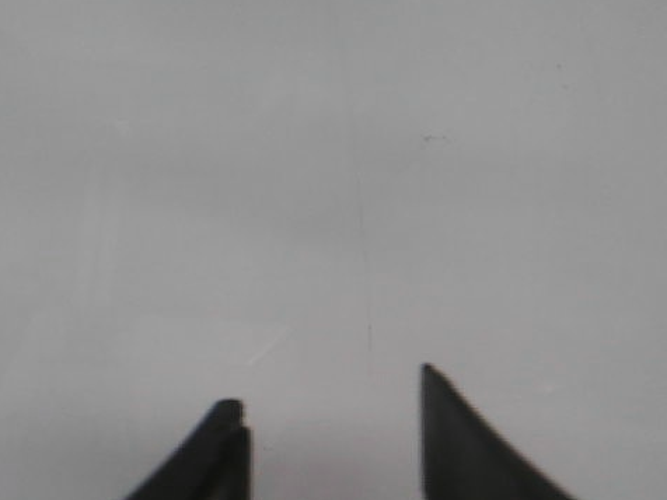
distant one of the blank whiteboard at pixel [301, 147], the surface at [395, 374] = surface at [395, 374]
the surface at [663, 492] observed depth (cm) = 35.3
sensor-to-surface at [398, 422] distance (cm) = 34.3
lens-to-surface at [25, 94] distance (cm) = 28.2
distance the surface at [398, 422] to the blank whiteboard at pixel [301, 147] (cm) = 14.8
the surface at [514, 327] observed depth (cm) = 31.5
